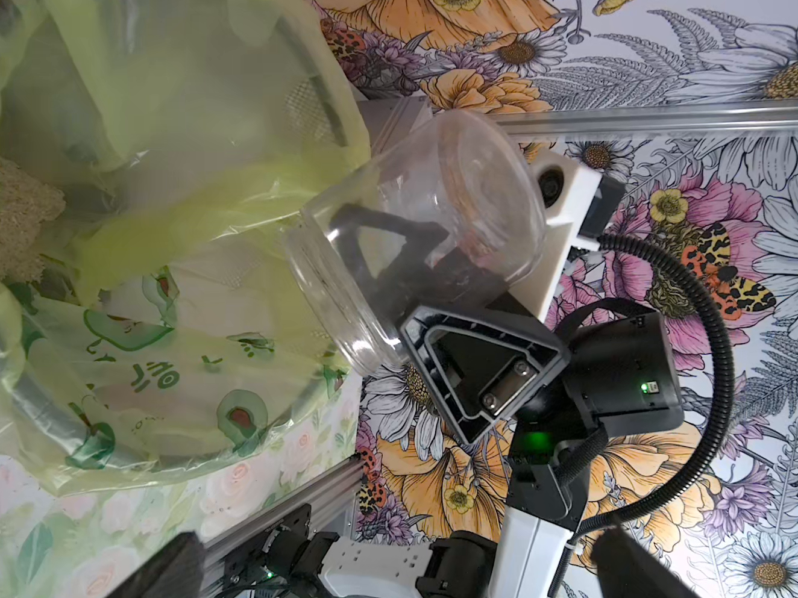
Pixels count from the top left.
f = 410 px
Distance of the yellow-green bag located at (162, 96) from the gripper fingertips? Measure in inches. 9.8 inches
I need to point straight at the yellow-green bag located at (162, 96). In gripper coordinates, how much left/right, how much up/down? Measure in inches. left: 5.2 inches, then up: 3.7 inches
